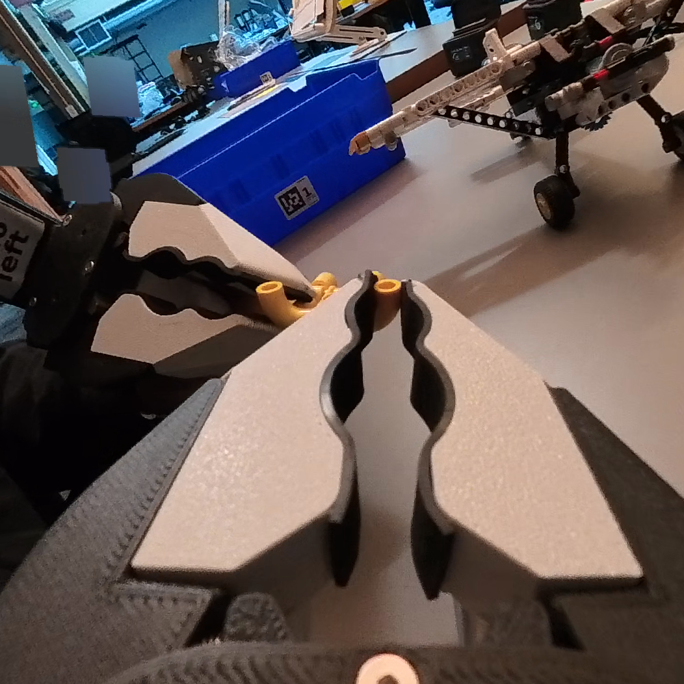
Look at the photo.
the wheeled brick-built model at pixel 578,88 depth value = 260 mm
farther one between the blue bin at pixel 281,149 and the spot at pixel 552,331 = the blue bin at pixel 281,149
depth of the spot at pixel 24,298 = 254 mm
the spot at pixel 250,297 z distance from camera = 235 mm
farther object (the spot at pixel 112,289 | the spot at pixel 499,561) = the spot at pixel 112,289
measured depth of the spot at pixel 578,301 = 256 mm
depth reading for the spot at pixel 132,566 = 68 mm
